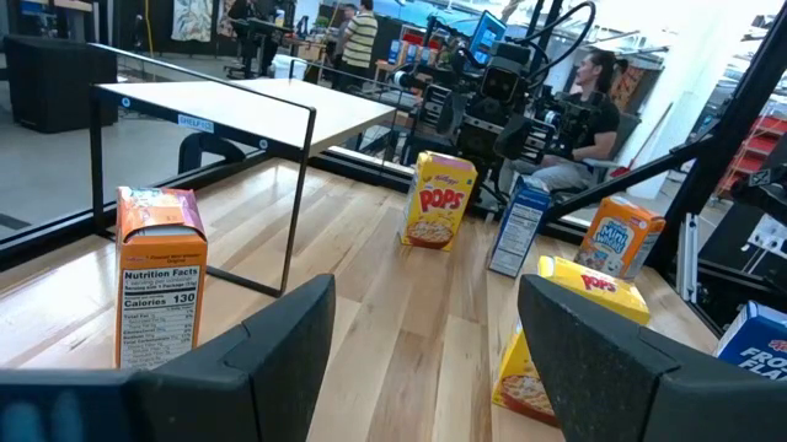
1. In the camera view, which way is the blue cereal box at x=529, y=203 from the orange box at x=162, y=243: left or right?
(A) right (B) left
(A)
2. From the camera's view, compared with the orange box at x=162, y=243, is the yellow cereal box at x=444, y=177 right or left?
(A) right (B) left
(A)
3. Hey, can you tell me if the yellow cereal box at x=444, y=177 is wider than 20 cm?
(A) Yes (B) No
(B)
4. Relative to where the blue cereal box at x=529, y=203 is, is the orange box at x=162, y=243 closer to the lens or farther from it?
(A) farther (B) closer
(B)
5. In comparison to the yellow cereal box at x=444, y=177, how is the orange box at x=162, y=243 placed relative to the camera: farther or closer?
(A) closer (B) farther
(A)
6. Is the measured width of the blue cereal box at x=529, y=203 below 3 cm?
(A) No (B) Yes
(A)
